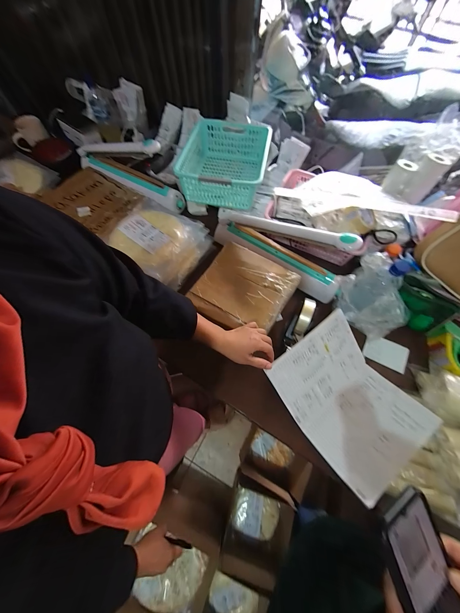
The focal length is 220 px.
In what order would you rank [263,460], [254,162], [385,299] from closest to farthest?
[385,299]
[254,162]
[263,460]

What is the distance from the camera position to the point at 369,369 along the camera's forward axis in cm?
57.7

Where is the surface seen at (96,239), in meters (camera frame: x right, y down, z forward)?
(-0.159, -0.080, 0.266)

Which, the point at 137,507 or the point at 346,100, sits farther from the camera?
the point at 346,100

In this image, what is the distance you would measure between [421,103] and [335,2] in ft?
3.419

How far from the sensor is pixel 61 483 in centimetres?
13.2

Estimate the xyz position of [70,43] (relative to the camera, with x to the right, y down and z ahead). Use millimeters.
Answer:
(-766, -1261, 1065)

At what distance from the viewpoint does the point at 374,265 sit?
0.531 m

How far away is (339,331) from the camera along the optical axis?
0.546m

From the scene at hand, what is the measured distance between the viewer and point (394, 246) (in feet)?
1.888

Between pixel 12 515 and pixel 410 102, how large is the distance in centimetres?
216.8

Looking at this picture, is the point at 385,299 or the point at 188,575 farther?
the point at 188,575

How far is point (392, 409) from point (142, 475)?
0.575m

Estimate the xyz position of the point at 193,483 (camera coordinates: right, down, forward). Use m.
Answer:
(-0.174, 0.839, 1.052)

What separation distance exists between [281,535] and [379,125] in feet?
7.662

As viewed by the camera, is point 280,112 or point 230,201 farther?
point 280,112

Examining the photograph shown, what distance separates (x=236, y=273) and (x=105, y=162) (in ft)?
2.045

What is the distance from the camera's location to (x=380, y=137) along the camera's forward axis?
1283mm

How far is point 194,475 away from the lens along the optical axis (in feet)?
3.593

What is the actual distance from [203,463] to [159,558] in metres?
0.731

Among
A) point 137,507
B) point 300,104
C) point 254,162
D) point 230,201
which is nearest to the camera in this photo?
point 137,507

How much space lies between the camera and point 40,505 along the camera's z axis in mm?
125

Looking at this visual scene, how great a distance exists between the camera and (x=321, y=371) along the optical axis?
0.542 metres
